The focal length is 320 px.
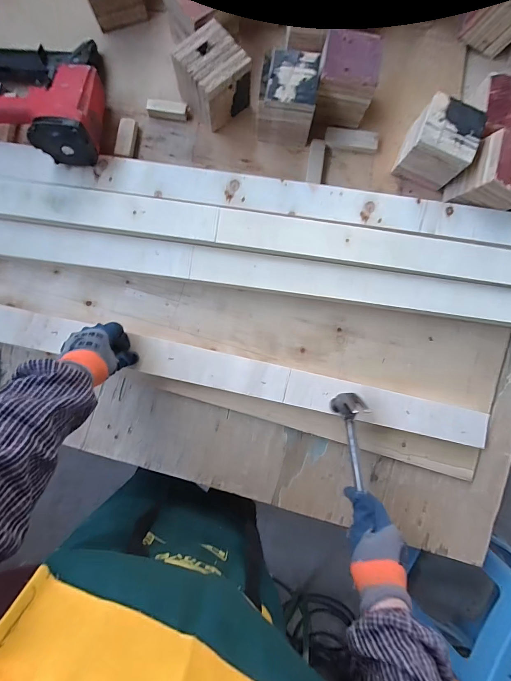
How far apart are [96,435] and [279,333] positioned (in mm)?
354

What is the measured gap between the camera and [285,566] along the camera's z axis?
42.81 inches

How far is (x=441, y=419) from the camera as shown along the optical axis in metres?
0.532

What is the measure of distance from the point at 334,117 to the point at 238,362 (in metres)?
0.453

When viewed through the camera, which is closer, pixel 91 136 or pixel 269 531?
pixel 91 136

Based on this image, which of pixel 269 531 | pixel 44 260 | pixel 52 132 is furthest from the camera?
pixel 269 531

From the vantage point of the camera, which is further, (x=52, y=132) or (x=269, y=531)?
(x=269, y=531)

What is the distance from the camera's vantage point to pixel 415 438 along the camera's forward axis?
545mm

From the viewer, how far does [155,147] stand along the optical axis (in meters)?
0.563

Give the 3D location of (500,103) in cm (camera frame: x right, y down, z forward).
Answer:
(39.9, -38.5, 52.5)

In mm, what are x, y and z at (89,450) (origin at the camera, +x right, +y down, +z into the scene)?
(-278, 184, 540)

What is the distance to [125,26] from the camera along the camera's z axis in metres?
0.582

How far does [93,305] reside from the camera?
21.46 inches

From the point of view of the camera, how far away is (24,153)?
20.37 inches

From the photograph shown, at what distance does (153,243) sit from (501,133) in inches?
22.14

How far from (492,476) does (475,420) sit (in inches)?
4.66

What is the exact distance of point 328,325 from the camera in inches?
22.05

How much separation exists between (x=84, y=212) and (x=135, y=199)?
0.271ft

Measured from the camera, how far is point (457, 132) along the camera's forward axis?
48.9cm

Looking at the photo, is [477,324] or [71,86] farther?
[477,324]

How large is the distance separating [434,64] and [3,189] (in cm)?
77.6

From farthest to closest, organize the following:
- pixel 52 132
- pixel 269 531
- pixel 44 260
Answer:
pixel 269 531 > pixel 44 260 > pixel 52 132

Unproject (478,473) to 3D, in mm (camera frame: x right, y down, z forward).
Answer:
(387, 232, 560)
